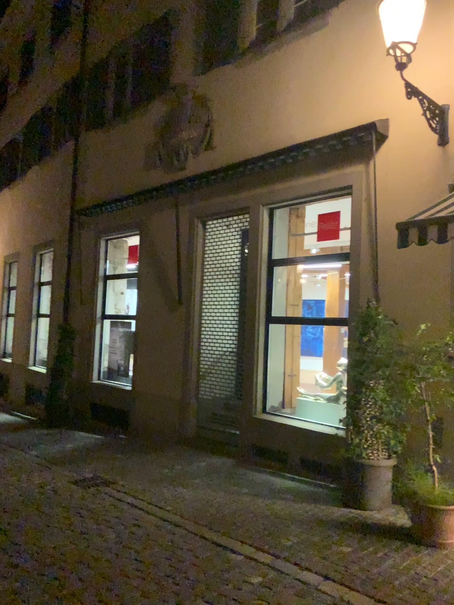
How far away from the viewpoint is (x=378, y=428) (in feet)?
15.1

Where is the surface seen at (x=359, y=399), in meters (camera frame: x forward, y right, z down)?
(4.92, 1.31, 1.01)

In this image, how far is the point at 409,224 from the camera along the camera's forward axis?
14.0 feet

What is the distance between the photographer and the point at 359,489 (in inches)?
187

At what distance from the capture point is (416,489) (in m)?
4.32

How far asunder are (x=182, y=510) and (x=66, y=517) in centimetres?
108

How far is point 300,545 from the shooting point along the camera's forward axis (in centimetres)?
420

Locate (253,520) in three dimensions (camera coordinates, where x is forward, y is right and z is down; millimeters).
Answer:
(4723, 253, 2106)

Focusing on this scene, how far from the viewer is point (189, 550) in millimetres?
4125

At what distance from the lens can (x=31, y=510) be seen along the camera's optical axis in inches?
186

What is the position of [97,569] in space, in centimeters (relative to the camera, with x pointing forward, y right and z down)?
(374, -96, 204)

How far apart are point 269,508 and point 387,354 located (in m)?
1.95

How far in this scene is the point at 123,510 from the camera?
16.0ft

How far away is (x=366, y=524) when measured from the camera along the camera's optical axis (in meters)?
4.49
